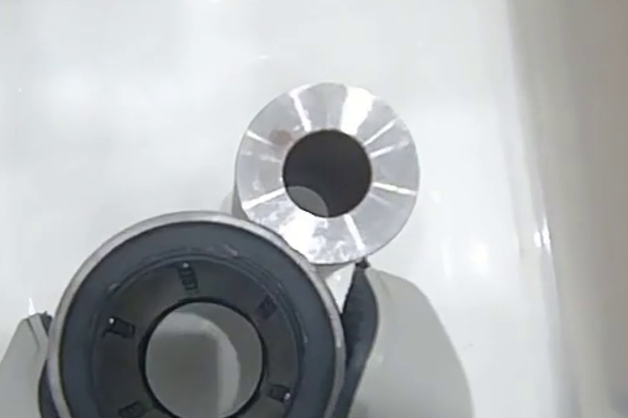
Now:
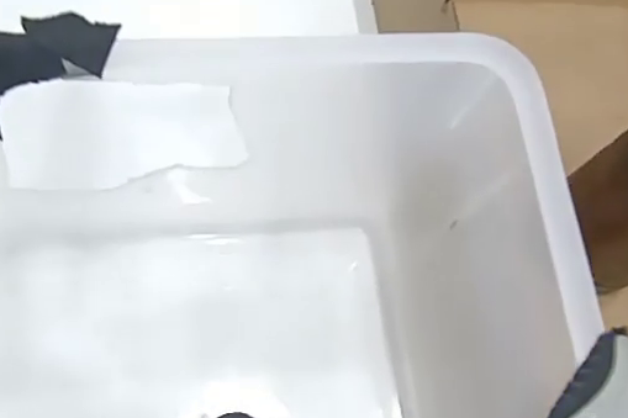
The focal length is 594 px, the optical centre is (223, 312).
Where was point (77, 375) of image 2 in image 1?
[109, 131]
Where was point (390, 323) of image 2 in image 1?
[520, 42]
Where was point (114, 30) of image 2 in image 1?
out of view
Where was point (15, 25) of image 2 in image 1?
out of view
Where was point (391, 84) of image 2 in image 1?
out of view
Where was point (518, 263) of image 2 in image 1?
out of view
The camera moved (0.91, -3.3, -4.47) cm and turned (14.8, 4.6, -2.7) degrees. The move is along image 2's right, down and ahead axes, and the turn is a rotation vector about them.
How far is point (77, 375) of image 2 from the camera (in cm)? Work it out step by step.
In image 1: (109, 131)
Lens distortion: small
Without the rotation = (109, 131) rotated by (-14.8, -4.6, 2.7) degrees = (70, 282)
Disparity in y = 282 − 375 = -93 px
Pixels from centre = 282 − 312 = -30 px
Depth = (focal length × move down − pixels from centre × move ahead) ÷ disparity = (594 × (-3.3) − (-30) × (-4.47)) ÷ (-93) = (-1960.2 − 134.1) ÷ (-93) = -2094.3 ÷ (-93) = 22.5 cm
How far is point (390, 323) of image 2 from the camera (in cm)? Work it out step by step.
In image 1: (520, 42)
Lens distortion: too large to triangulate
Depth ≈ 23.4 cm
